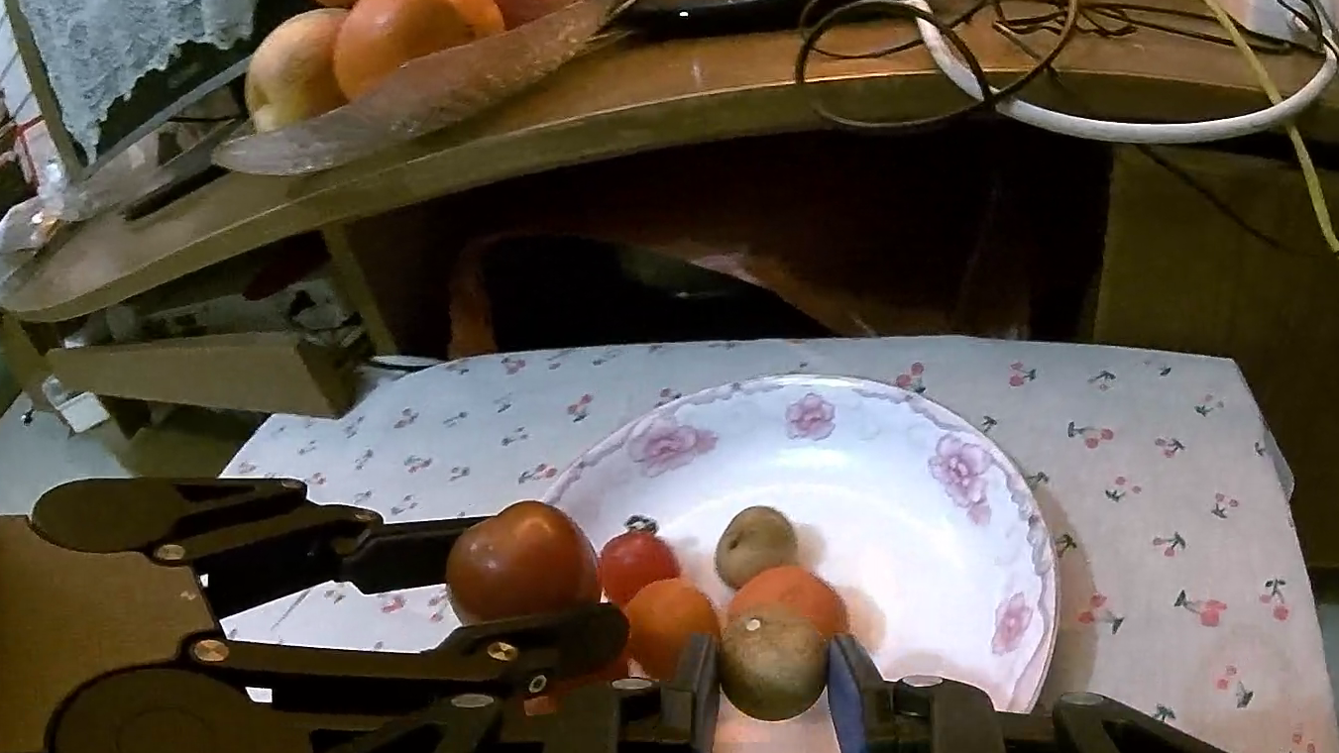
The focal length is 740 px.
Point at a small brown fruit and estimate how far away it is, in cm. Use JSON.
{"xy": [756, 542], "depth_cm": 23.8}
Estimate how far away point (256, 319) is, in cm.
41.6
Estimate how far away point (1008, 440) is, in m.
0.280
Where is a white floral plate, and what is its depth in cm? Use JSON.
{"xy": [910, 510], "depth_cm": 25.6}
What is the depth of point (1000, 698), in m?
0.186
